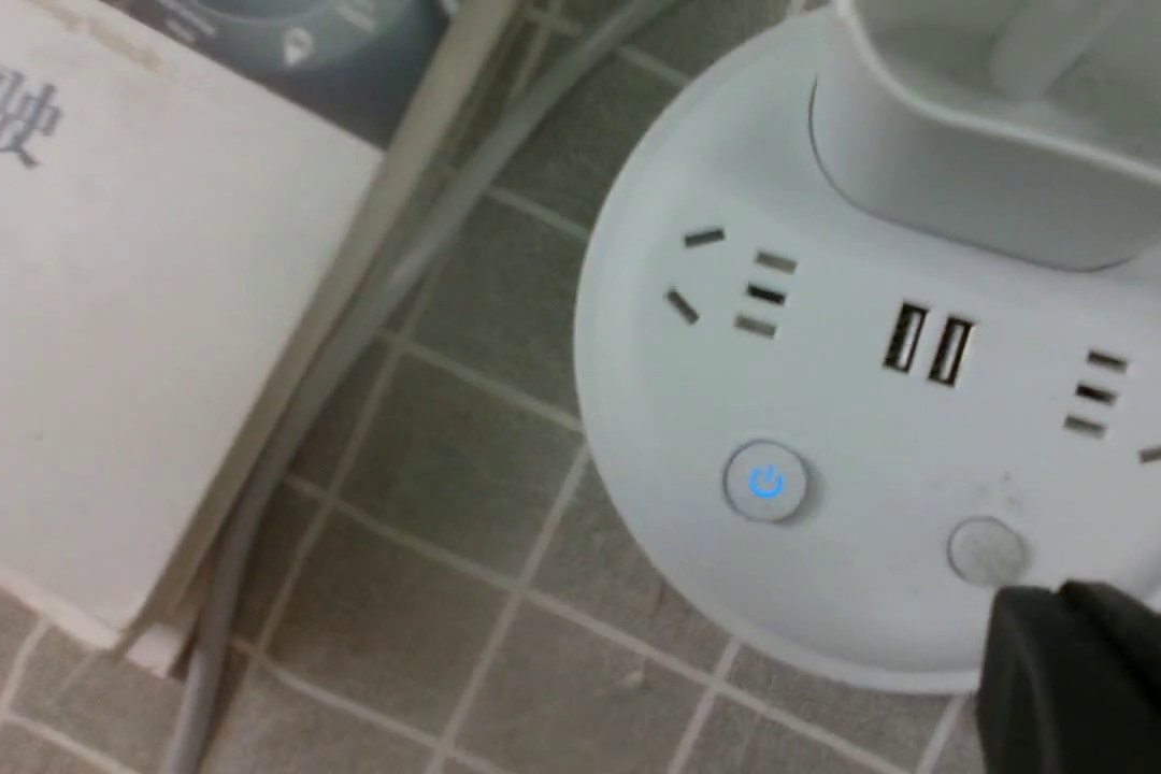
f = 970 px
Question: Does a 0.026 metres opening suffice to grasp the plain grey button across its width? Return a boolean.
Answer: true

